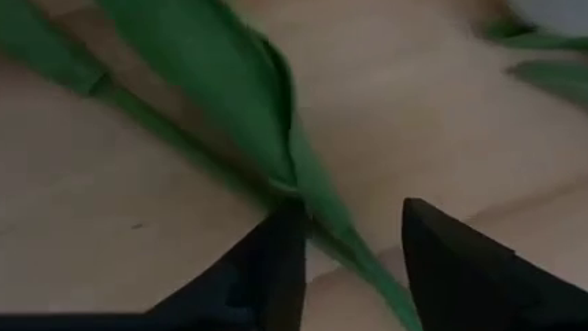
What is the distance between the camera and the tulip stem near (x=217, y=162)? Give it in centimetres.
10.1

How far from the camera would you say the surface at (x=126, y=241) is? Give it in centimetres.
10.4

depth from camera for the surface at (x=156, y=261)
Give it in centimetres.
10.5

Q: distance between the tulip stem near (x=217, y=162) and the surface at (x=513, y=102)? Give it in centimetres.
7.8

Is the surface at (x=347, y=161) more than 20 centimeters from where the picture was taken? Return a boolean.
False

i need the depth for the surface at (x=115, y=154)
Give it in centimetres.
9.6

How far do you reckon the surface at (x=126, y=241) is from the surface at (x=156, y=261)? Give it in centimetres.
0.8

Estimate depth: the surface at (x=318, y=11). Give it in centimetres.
9.8

